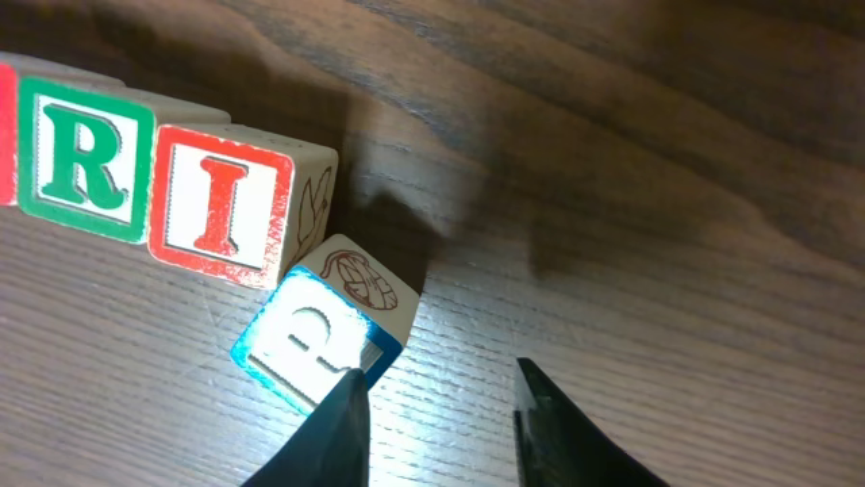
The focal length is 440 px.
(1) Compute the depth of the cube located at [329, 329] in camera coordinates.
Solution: 95 millimetres
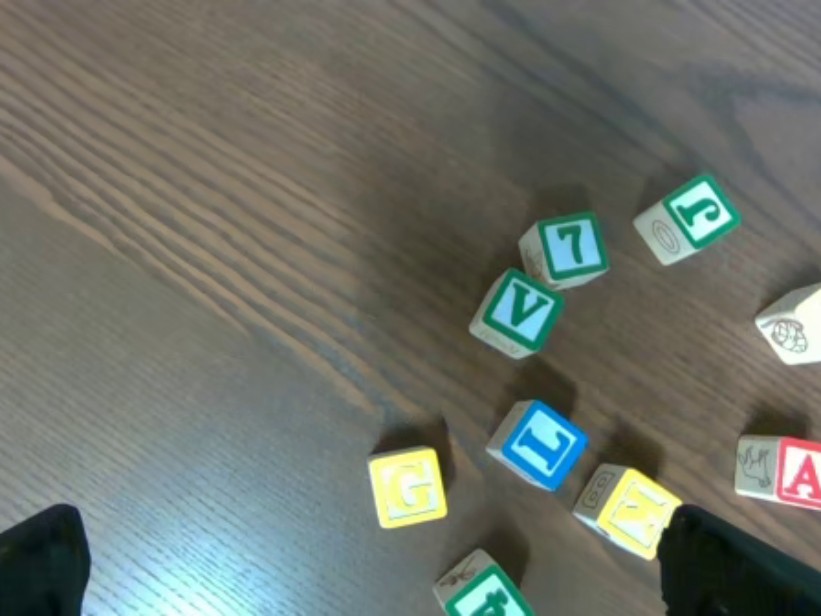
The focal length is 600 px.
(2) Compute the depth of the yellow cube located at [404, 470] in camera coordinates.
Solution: 263 millimetres
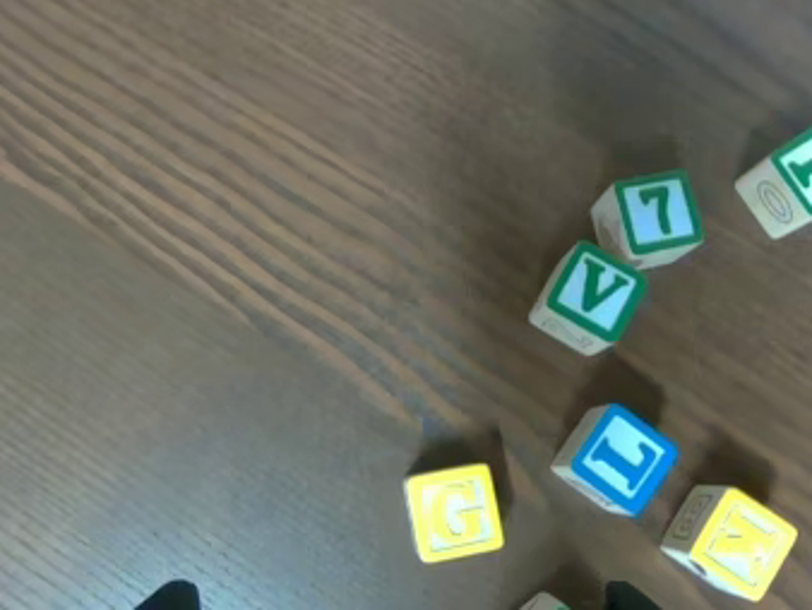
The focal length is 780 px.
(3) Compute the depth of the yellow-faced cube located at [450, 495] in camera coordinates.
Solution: 276 millimetres
